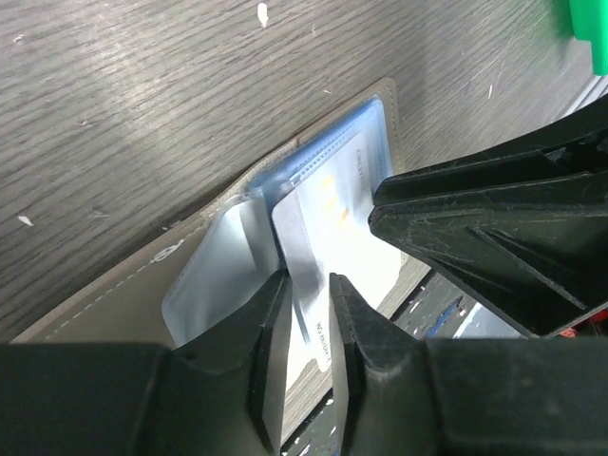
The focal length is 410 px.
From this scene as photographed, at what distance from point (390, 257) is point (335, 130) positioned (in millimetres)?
88

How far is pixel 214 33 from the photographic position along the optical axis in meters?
0.107

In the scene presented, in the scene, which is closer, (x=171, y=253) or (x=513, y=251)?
(x=171, y=253)

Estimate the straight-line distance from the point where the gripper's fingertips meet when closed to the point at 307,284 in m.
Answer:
0.014

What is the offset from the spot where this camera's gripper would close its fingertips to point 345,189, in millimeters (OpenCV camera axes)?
(15, -34, 13)

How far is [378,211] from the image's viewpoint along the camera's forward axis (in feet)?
0.507

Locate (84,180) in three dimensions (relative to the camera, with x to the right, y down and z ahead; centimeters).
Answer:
(-5.1, -1.1, 9.7)

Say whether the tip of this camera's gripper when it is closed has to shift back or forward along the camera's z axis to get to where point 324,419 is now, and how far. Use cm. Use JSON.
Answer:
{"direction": "forward", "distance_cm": 8.8}

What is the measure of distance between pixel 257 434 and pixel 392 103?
5.82 inches

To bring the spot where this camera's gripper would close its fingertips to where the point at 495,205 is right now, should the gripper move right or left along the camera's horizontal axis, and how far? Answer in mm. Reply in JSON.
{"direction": "right", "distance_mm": 62}

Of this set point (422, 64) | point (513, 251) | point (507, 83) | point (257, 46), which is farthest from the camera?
point (507, 83)

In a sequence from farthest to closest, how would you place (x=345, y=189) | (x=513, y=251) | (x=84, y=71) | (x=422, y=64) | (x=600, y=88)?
(x=600, y=88) → (x=422, y=64) → (x=345, y=189) → (x=513, y=251) → (x=84, y=71)

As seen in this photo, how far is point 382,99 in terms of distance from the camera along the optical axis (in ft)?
0.552

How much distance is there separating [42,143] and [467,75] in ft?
0.678

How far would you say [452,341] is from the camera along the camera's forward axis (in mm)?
34

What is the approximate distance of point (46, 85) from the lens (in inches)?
3.34

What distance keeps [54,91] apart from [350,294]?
0.086 meters

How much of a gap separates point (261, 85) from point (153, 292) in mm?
69

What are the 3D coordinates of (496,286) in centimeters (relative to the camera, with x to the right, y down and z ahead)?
(7.5, 2.3, 15.7)

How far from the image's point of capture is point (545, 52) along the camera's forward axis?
30.2 centimetres

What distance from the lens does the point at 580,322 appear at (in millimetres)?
152

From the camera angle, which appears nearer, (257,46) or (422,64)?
(257,46)

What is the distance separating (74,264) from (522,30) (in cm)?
28.3

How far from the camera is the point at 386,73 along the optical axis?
16.7 cm

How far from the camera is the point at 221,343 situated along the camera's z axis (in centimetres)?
8.3

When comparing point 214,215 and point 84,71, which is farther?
point 214,215

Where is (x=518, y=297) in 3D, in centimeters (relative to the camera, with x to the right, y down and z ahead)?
(8.3, 2.7, 15.7)
